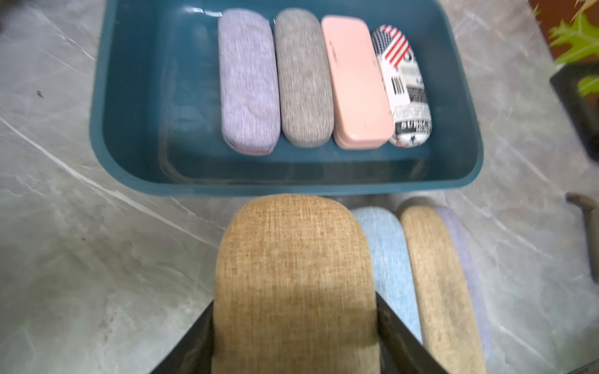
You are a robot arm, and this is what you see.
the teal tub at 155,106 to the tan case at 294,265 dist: 22.8 centimeters
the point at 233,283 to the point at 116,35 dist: 21.0 centimeters
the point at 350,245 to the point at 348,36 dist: 27.5 centimeters
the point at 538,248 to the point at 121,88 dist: 53.5 centimeters
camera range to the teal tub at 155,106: 21.6 centimeters
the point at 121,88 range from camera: 16.9 centimeters
